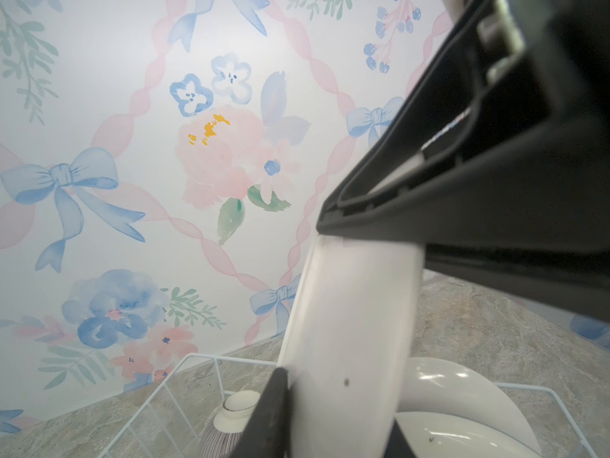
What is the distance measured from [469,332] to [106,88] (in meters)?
0.732

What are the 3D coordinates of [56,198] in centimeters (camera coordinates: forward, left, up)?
(42.6, 38.6, 4.5)

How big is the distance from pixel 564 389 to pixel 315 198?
49.4 centimetres

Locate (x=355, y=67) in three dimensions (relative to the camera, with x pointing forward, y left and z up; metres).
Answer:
(0.509, -0.101, 0.299)

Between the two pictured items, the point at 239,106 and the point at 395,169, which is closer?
the point at 395,169

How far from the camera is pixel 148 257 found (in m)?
0.481

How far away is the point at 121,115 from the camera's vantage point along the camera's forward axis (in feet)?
1.400

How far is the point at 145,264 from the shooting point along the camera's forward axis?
0.481 meters

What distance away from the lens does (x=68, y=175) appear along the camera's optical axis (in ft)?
1.392

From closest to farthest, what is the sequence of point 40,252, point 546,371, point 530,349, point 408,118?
point 408,118
point 546,371
point 530,349
point 40,252

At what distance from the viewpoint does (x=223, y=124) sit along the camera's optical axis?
0.468 m

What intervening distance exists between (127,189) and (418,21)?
63.0 cm

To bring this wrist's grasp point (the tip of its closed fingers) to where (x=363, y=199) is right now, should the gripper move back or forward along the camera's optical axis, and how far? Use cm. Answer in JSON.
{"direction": "back", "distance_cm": 1.8}

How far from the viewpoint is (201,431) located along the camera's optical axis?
39.3 centimetres

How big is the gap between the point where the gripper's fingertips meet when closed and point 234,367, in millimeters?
476

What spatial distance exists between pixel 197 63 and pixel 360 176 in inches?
18.29

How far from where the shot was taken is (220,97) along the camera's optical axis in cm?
45.8

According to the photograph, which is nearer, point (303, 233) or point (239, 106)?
point (239, 106)

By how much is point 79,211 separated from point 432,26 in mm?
737

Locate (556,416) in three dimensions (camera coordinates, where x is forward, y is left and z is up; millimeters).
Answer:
(313, -336, -233)

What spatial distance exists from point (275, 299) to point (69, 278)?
1.166ft

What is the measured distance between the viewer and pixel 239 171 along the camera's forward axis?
0.493m

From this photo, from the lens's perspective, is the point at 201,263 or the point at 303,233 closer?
the point at 201,263

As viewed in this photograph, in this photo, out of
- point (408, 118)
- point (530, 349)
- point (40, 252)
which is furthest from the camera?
point (40, 252)

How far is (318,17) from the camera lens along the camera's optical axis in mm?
473

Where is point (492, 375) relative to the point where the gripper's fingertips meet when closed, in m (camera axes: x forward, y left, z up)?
(0.288, -0.293, -0.164)

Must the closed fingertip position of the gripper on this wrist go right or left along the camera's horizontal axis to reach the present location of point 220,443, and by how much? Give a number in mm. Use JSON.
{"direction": "left", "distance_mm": 102}
